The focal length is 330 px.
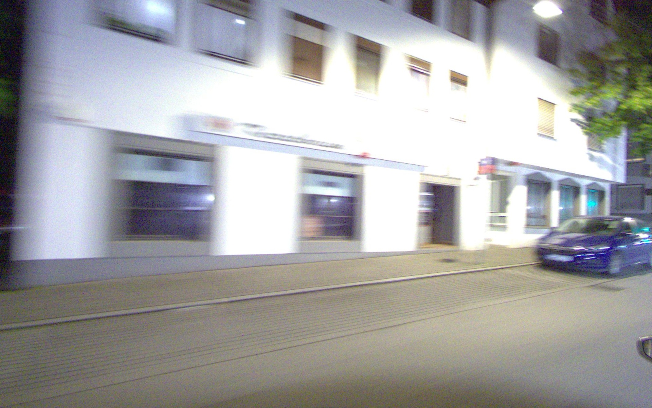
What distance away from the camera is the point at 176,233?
718cm

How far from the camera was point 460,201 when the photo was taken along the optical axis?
11.5 meters

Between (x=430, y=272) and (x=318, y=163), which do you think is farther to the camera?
(x=318, y=163)

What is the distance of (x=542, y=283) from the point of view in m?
7.03

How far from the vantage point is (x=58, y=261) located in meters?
6.05

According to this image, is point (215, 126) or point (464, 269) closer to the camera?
point (215, 126)

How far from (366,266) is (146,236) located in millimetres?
4829

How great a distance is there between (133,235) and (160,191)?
3.30 feet

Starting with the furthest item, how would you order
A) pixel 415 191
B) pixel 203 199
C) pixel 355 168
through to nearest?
1. pixel 415 191
2. pixel 355 168
3. pixel 203 199

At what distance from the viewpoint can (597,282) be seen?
735 centimetres

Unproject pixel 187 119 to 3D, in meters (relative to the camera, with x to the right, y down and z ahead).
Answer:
(-3.00, -1.79, 7.13)

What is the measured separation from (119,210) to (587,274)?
1058 centimetres

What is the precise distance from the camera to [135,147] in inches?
266

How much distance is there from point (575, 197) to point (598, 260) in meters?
9.15

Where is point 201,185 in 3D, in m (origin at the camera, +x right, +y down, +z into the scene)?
(-2.84, -0.44, 7.47)

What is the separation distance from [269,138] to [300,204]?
5.72ft

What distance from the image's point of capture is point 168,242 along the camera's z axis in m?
6.95

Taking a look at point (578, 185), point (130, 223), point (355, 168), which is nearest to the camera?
point (130, 223)

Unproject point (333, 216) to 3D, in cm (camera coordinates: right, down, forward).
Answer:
(15, 26, 927)

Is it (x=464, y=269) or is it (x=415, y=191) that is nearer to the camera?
(x=464, y=269)

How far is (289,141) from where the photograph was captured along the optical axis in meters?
8.19

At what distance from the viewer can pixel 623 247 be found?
8.61 m

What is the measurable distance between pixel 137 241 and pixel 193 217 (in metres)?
1.20
